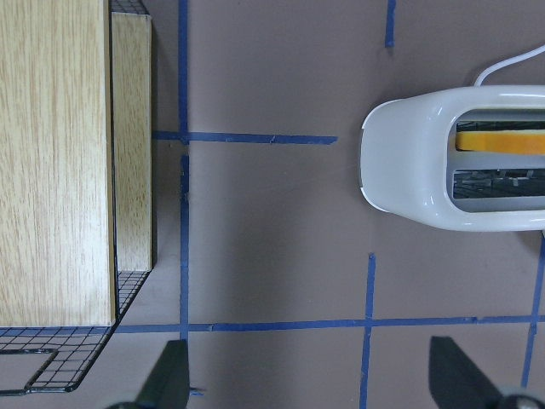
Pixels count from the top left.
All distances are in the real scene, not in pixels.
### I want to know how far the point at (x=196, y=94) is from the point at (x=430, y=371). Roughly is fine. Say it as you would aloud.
Thirty-nine centimetres

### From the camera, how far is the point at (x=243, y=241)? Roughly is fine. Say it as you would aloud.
Forty-nine centimetres

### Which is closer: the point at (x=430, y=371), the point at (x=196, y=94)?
The point at (x=430, y=371)

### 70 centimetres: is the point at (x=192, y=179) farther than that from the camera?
No

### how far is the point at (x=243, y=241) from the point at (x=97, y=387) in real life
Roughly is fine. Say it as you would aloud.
Twenty-six centimetres

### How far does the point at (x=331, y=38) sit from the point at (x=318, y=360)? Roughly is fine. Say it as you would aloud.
Forty-one centimetres

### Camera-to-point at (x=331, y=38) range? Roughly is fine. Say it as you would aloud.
Forty-seven centimetres

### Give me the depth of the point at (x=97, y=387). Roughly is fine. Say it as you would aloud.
Forty-nine centimetres

